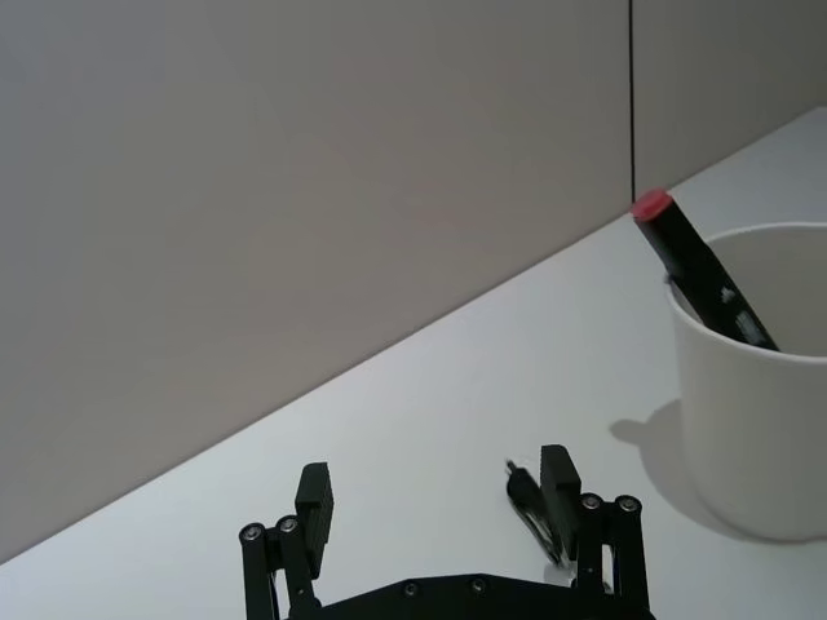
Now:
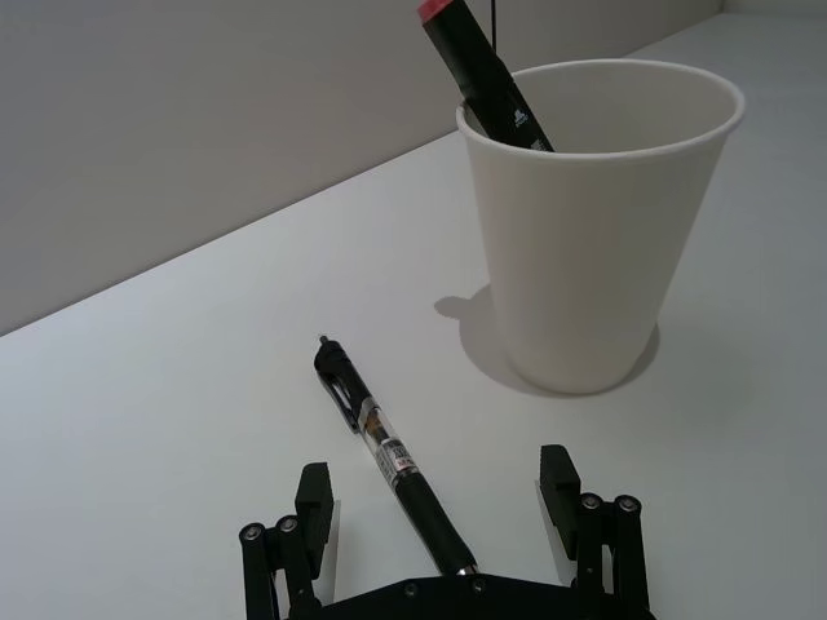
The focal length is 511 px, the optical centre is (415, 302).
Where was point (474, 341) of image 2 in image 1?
[656, 468]
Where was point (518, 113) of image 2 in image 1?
[725, 289]
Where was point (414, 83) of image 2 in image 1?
[563, 195]
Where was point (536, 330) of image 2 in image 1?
[739, 479]
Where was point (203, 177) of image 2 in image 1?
[384, 299]
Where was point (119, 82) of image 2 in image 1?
[328, 232]
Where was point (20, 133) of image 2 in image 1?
[256, 282]
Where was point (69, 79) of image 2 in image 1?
[293, 236]
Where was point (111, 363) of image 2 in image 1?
hidden
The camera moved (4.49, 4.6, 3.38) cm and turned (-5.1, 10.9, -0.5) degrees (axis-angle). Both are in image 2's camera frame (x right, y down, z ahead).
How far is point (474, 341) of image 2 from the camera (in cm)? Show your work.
Same point in image 1: (656, 468)
Lens distortion: small
With the camera's turn undone = (656, 468) rotated by (5.1, -10.9, 0.5) degrees = (540, 411)
Disparity in y = 411 - 341 = 70 px
Pixels from centre = 411 - 302 = 109 px
Depth = (focal length * move down - pixels from centre * move ahead) / disparity = (511 * 4.6 - 109 * 3.38) / 70 = (2350.6 - 368.42) / 70 = 1982.18 / 70 = 28.3 cm
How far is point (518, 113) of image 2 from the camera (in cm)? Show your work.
Same point in image 1: (725, 289)
Lens distortion: small
With the camera's turn undone = (725, 289) rotated by (5.1, -10.9, 0.5) degrees = (606, 248)
Disparity in y = 248 - 113 = 135 px
Pixels from centre = 248 - 302 = -54 px
Depth = (focal length * move down - pixels from centre * move ahead) / disparity = (511 * 4.6 - (-54) * 3.38) / 135 = (2350.6 - (-182.52)) / 135 = 2533.12 / 135 = 18.8 cm
